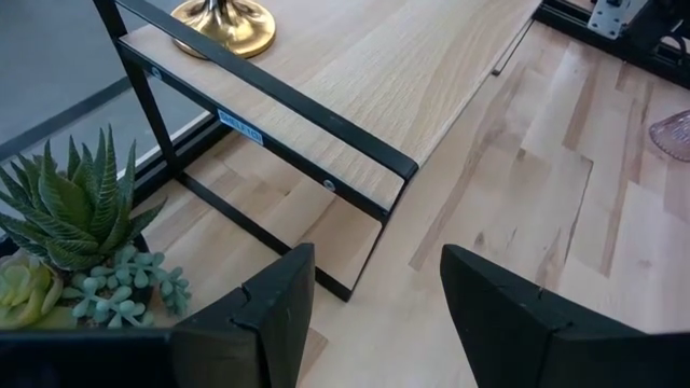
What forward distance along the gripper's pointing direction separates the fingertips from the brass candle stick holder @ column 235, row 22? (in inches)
5.7 in
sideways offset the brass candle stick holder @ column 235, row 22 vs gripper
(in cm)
8.1 cm to the left
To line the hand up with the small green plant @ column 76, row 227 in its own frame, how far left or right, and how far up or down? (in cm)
16.6 cm to the left, 2.9 cm down
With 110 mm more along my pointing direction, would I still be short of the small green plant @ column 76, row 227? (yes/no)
no
